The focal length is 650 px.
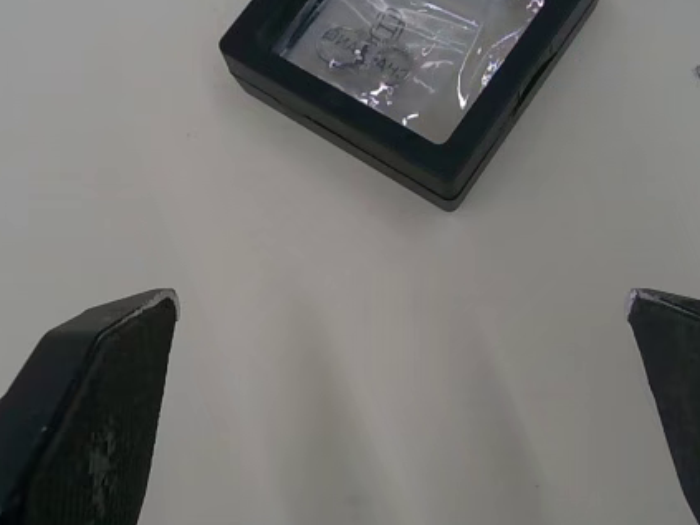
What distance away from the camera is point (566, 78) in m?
0.163

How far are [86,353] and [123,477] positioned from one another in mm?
17

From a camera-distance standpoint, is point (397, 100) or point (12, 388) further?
point (397, 100)

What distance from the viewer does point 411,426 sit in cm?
14.7

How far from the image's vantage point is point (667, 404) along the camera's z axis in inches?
3.50

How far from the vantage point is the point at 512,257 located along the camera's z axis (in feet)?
0.502

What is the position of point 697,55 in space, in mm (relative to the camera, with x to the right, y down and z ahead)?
(86, -51, 158)

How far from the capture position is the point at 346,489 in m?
0.146

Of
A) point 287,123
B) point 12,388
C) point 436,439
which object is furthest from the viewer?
point 287,123

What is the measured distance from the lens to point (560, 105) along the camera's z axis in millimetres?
162

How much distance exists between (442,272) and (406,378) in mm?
26

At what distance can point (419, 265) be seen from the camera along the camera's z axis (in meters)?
0.157

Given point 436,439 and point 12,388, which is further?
point 436,439

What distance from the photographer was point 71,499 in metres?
0.064

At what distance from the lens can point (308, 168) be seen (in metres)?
0.169

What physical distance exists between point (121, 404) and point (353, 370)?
82 mm

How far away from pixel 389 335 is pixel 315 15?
82 millimetres

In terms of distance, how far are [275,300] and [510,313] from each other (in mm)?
56

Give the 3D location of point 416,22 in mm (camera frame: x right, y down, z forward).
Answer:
(17, -61, 165)

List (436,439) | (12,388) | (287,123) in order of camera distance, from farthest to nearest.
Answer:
1. (287,123)
2. (436,439)
3. (12,388)

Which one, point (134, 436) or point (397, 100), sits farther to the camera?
point (397, 100)

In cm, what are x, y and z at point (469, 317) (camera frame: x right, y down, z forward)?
(2.7, 1.2, 15.1)
